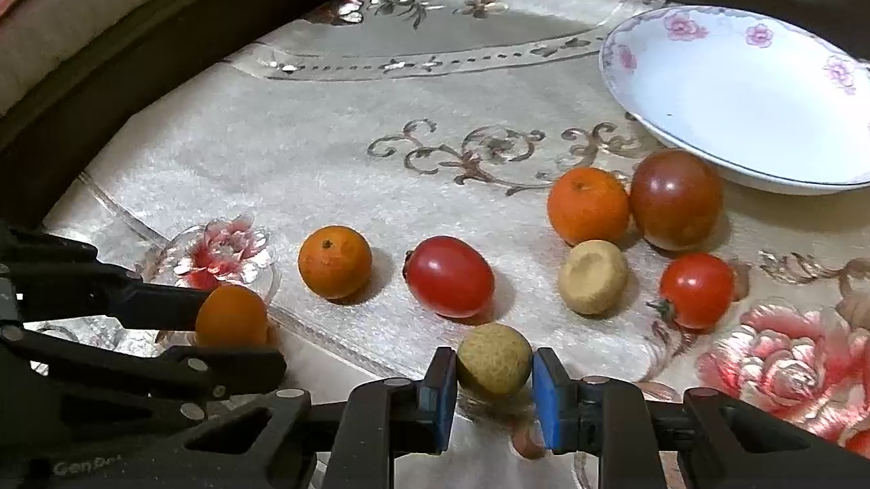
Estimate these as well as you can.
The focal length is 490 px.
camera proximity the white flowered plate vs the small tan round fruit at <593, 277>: small tan round fruit
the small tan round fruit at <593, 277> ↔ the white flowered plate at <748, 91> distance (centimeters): 18.5
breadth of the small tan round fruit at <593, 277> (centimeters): 2.4
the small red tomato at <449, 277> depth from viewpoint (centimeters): 18.1
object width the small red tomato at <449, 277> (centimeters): 3.5
